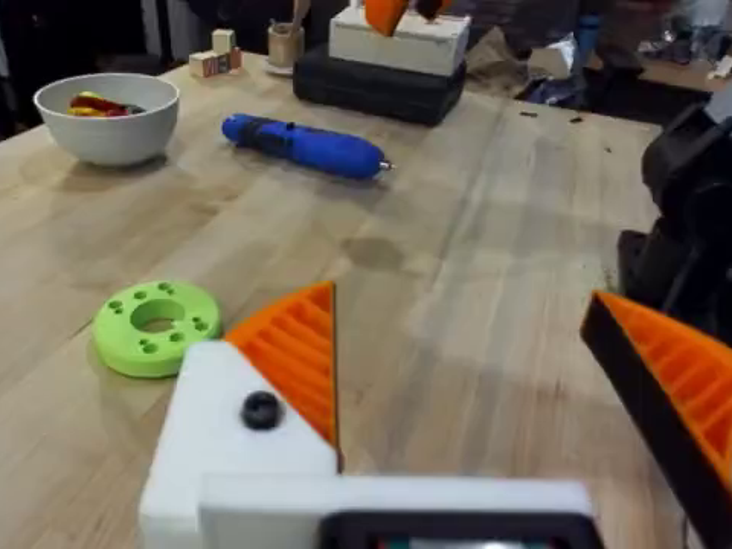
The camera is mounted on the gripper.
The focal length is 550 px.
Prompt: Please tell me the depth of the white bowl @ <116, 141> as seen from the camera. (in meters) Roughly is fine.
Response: 0.56 m

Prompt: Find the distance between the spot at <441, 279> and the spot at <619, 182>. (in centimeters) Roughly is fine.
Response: 34 cm

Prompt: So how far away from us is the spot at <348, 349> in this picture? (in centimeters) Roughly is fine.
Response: 41 cm

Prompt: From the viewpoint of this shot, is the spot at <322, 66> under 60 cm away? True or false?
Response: false

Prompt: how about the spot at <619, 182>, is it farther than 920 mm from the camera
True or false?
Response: false

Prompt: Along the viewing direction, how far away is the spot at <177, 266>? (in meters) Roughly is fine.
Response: 0.47 m

